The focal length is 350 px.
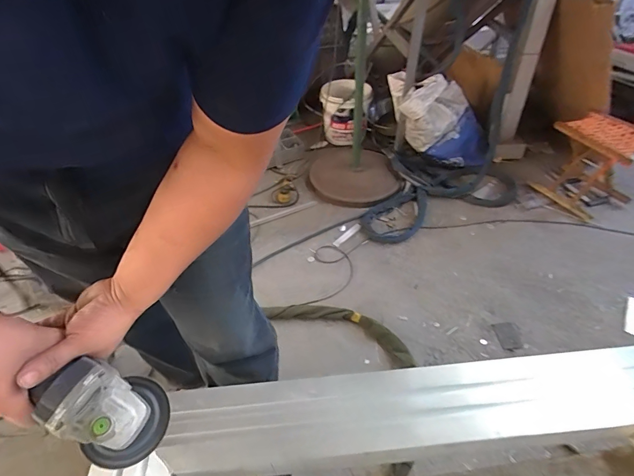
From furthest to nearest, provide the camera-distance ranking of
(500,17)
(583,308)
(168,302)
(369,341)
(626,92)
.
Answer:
(626,92), (500,17), (583,308), (369,341), (168,302)

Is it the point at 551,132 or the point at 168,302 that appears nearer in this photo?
the point at 168,302

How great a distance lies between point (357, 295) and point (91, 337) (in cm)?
94.6

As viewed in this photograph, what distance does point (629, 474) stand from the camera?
18.96 inches

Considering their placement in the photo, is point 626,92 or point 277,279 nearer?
point 277,279

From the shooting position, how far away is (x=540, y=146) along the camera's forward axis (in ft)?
5.49

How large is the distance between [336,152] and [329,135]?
0.617 feet

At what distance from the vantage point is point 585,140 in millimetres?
1430

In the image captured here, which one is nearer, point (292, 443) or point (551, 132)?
point (292, 443)

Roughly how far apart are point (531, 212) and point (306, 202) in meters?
0.99

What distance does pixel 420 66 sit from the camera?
166.9 centimetres

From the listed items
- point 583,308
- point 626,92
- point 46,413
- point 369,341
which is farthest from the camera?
point 626,92

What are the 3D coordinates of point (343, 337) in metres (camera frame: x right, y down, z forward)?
(0.082, 0.312, 1.111)

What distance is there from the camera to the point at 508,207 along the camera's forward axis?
5.234 ft

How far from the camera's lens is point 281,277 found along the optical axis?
132.7cm

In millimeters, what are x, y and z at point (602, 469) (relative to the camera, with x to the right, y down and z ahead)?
(397, 321, 493)

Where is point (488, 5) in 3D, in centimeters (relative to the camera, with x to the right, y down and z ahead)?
(74.7, -101.4, 154.3)

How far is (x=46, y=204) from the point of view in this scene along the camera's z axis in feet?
1.40

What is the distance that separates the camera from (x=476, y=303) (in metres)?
1.24

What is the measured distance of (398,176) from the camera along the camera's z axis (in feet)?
5.27

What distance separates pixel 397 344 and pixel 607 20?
1.38 metres

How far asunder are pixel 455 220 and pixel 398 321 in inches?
23.21

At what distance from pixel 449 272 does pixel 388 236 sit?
273 millimetres
